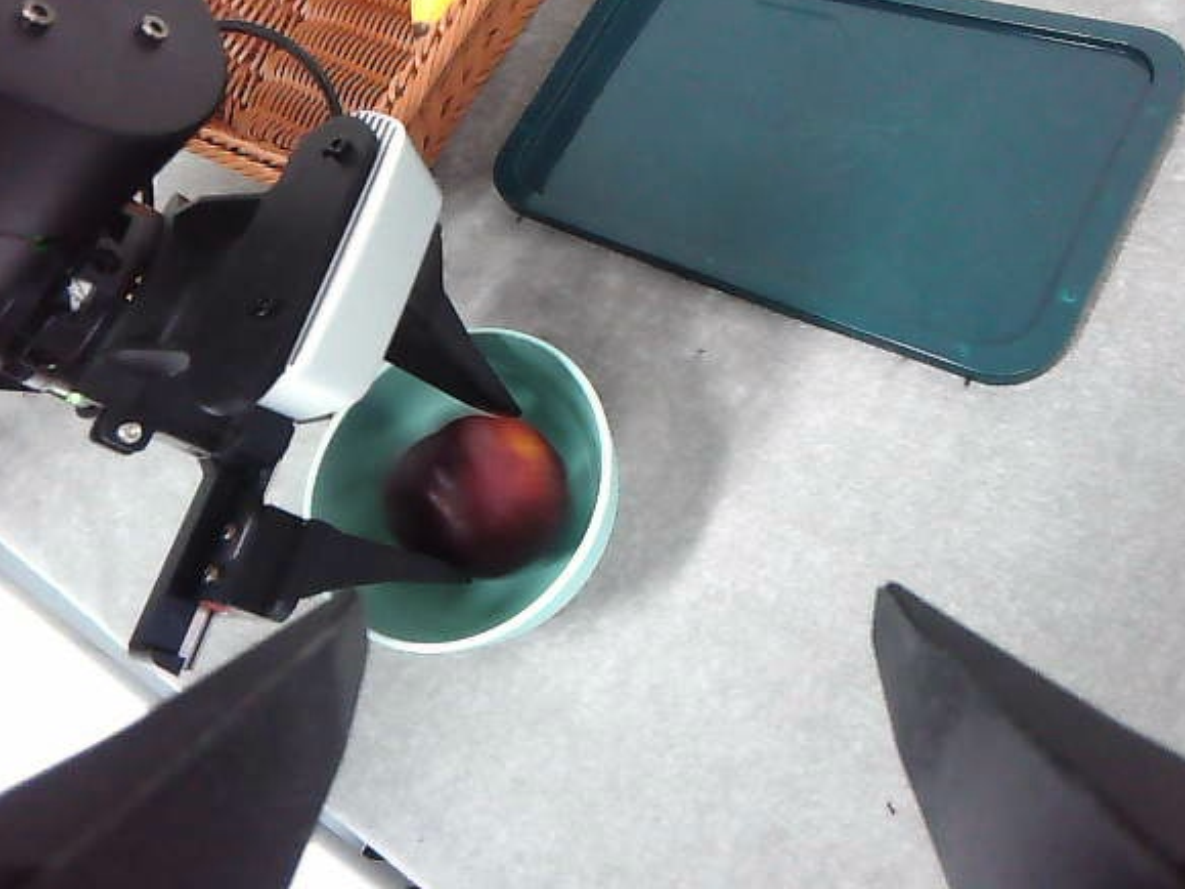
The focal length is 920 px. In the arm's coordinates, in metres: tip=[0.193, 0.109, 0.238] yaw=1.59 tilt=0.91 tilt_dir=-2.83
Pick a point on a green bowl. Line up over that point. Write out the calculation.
Green bowl: at (402, 408)
Going straight down, the gripper lands at: (840, 778)
Error right in the picture ≈ -0.148 m
Error up in the picture ≈ 0.131 m
Picture right, in the arm's axes = (cos(yaw), sin(yaw)) = (cos(1.59), sin(1.59)) = (-0.019, 1.000)
Picture up, in the arm's axes = (-sin(yaw), cos(yaw)) = (-1.000, -0.019)
Move = error right × picture right + error up × picture up = -0.148 × (-0.019, 1.000) + 0.131 × (-1.000, -0.019) = (-0.128, -0.150) m
Target = tip + move = (0.193, 0.109) + (-0.128, -0.150) = (0.065, -0.041) m
Distance to move = √((-0.128)² + (-0.150)²) = 0.197 m
Lined up before moving (within 0.02 m)? 0.197 ≥ 0.02, so no
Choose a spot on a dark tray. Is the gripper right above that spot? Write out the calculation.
Dark tray: at (901, 166)
Going straight down, the gripper lands at: (840, 778)
Error right in the picture ≈ 0.049 m
Error up in the picture ≈ 0.232 m
Picture right, in the arm's axes = (cos(yaw), sin(yaw)) = (cos(1.59), sin(1.59)) = (-0.019, 1.000)
Picture up, in the arm's axes = (-sin(yaw), cos(yaw)) = (-1.000, -0.019)
Move = error right × picture right + error up × picture up = 0.049 × (-0.019, 1.000) + 0.232 × (-1.000, -0.019) = (-0.233, 0.045) m
Target = tip + move = (0.193, 0.109) + (-0.233, 0.045) = (-0.040, 0.154) m
Distance to move = √((-0.233)² + 0.045²) = 0.237 m
Lined up (within 0.02 m)? 0.237 ≥ 0.02, so no
